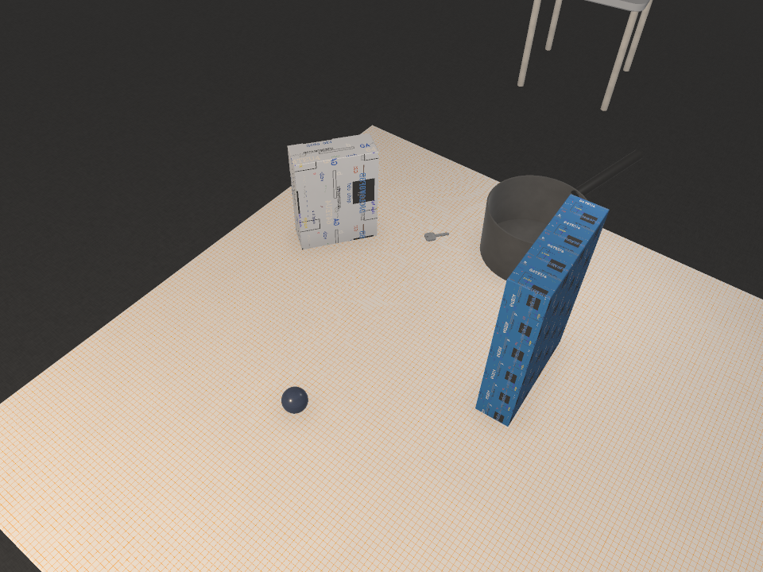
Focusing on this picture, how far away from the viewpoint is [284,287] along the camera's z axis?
1.23 meters

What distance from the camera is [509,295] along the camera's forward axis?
0.84 m

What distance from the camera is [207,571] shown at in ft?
2.88

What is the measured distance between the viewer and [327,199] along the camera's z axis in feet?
3.99

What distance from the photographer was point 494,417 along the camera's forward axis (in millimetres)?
1040

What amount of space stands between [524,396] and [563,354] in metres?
0.13

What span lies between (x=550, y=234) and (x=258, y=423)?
1.752ft

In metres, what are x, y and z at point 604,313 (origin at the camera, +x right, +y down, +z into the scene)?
(0.413, 0.051, 1.201)

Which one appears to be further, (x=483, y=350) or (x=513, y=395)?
(x=483, y=350)

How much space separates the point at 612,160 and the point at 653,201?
0.26 m

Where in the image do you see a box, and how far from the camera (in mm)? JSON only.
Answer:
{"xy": [538, 307], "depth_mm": 826}

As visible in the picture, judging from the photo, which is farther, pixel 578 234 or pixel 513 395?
pixel 513 395

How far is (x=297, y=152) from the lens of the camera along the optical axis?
116.6 centimetres

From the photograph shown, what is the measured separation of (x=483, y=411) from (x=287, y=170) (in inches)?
64.24

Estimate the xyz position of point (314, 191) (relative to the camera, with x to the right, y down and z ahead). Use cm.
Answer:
(-12.4, -17.4, 119.5)

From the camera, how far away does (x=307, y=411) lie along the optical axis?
3.435 feet

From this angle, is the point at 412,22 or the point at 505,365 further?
the point at 412,22

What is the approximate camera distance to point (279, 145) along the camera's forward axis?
2.56 metres
